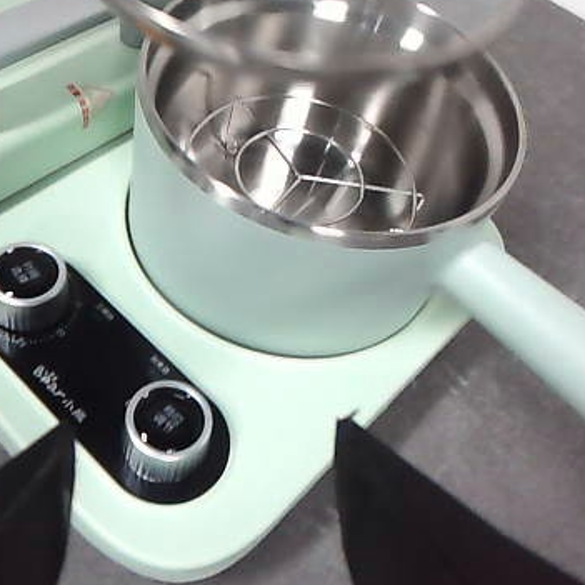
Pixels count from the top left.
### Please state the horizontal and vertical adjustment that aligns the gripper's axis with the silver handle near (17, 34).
Left 7.8 cm, up 4.9 cm.

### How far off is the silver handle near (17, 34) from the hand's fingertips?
24.4 cm.

